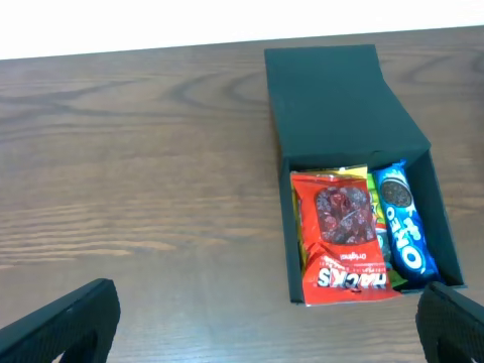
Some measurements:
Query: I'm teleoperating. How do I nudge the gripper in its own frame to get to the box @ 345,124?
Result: Right: 11.2 cm; down: 6.0 cm; forward: 38.1 cm.
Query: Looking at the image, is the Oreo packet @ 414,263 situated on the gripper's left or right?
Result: Right.
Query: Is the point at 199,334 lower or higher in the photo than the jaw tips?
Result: Lower.
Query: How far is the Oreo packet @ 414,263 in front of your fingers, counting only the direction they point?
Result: 26.3 cm.
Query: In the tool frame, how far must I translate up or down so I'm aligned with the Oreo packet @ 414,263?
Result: Down: 21.0 cm.
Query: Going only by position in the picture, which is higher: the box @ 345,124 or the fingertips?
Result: The box @ 345,124.
